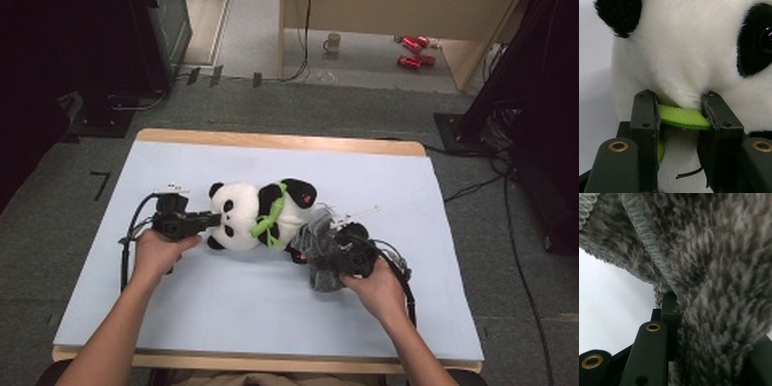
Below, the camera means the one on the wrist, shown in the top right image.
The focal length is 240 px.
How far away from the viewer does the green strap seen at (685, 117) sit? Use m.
0.090 meters
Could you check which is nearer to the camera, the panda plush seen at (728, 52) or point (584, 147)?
the panda plush seen at (728, 52)
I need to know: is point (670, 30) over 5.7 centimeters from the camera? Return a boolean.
true
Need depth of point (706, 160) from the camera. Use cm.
8.7 centimeters
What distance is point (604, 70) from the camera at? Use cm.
16.8 centimeters
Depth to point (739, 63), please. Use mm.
108 millimeters
